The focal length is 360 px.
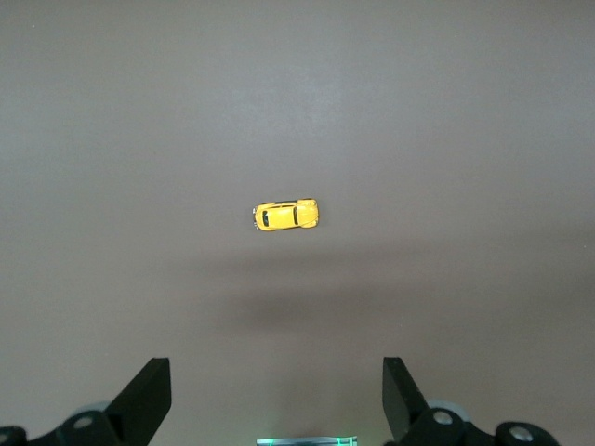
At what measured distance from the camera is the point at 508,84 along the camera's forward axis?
22.90 inches

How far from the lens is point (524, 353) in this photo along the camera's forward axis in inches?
25.99

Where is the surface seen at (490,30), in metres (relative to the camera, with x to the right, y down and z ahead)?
(0.302, -0.314, 0.568)

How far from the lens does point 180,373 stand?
2.207ft

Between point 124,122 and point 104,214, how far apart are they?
162 mm

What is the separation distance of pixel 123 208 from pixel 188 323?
0.235 m

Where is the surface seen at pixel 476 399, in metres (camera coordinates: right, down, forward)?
(0.333, 0.326, 0.676)

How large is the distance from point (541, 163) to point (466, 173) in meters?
0.127

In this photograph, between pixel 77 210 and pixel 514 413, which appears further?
pixel 514 413

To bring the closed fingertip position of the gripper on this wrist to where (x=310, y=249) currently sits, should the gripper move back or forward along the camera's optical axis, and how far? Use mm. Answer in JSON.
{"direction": "forward", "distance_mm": 469}

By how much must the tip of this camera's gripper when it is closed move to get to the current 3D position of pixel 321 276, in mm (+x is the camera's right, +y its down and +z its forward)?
(47, 25, 476)

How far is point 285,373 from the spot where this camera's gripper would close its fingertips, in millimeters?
550

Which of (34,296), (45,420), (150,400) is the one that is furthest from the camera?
(45,420)

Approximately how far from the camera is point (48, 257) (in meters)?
0.638

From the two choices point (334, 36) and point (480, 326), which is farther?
point (480, 326)

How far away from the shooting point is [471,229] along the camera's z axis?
2.043 feet

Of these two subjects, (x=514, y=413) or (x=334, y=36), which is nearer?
(x=334, y=36)

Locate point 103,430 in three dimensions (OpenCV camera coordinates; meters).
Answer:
(-0.055, 0.057, 0.100)

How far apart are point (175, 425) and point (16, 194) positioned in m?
0.511

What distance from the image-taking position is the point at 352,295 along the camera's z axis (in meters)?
0.645

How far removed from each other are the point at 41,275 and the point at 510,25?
90.2cm

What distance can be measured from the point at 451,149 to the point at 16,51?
72.9 centimetres

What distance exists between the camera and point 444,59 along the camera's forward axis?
0.576 meters

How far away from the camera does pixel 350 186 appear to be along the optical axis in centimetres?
61.3

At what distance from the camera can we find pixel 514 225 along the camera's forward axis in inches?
24.43

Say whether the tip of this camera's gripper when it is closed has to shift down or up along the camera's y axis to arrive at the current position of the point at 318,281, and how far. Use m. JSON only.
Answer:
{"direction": "down", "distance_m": 0.034}

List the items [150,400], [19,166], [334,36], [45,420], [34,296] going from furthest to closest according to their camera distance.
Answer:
[45,420] → [34,296] → [19,166] → [334,36] → [150,400]
